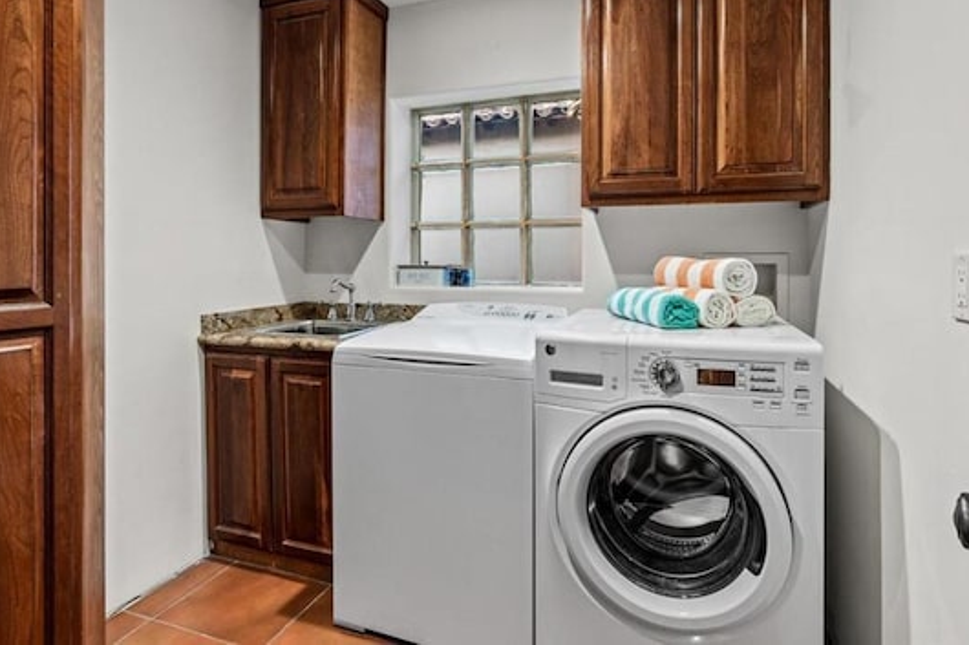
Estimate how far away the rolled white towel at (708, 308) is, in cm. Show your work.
Opposite edges: (672, 289), (734, 320)
Actual size ≈ 20.7 cm
Apparent size = √((734 − 672)² + (320 − 289)²) = 69 px
Focal length ≈ 550 px
Depth = focal length × actual size ÷ apparent size = 550 × 20.7 ÷ 69 = 165.0 cm
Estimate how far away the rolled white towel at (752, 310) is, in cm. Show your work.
Opposite edges: (733, 311), (777, 311)
Actual size ≈ 13.4 cm
Apparent size = 777 − 733 = 44 px
Depth = focal length × actual size ÷ apparent size = 550 × 13.4 ÷ 44 = 167.5 cm
